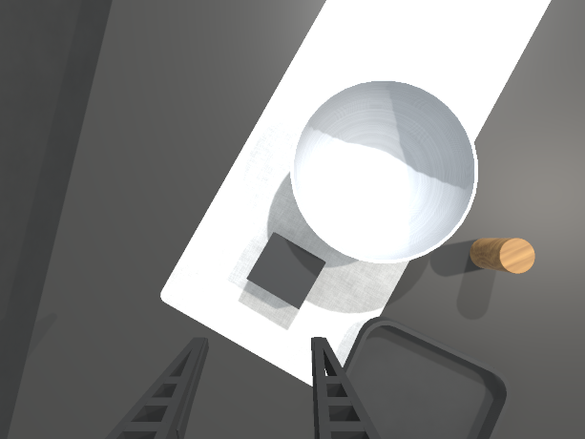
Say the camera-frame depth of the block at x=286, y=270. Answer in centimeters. Roughly 42.6 centimeters.
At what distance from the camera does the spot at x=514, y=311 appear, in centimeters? Maybe 45.4 centimeters.
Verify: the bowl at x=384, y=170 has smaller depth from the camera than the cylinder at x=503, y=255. no
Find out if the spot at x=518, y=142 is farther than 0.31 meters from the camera yes
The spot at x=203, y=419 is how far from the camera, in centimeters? The camera is 45.6 centimeters from the spot at x=203, y=419.
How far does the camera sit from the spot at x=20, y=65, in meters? 0.586 meters from the camera.
